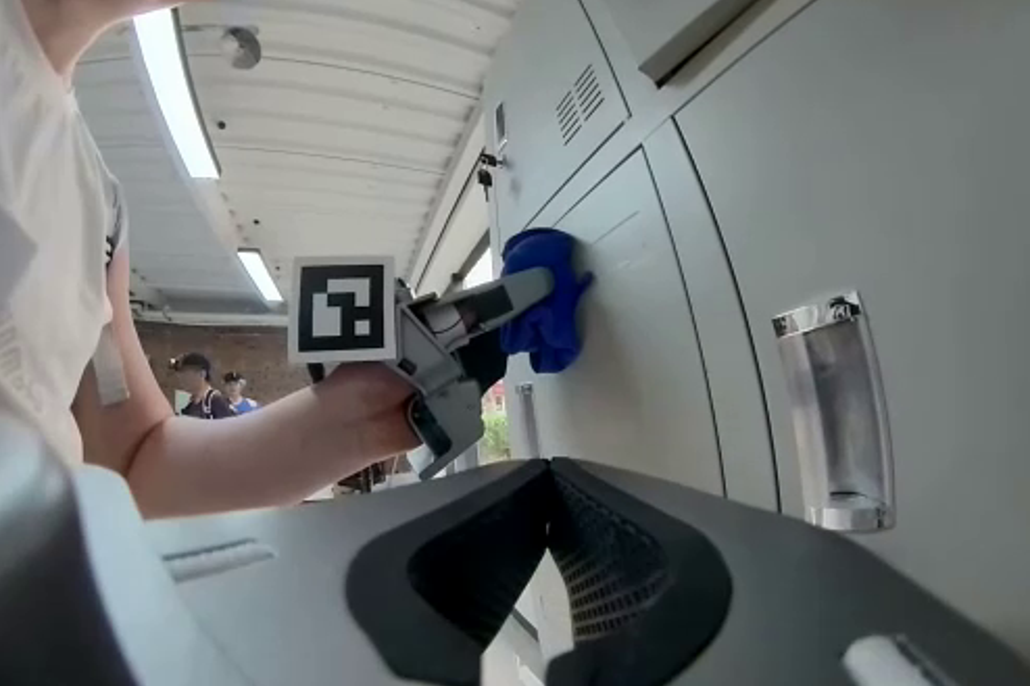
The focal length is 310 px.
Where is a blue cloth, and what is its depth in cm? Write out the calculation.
Pixel: (543, 330)
Opposite edges: (545, 372), (549, 230)
Span in the image = √((549 − 545)² + (372 − 230)²) = 142 px
Real span ≈ 12.2 cm
Distance from the camera = focal length × real span ÷ span in the image = 310 × 12.2 ÷ 142 = 26.6 cm
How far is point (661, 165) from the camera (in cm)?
19.8
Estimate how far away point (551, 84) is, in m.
0.330
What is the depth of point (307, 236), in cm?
256.3
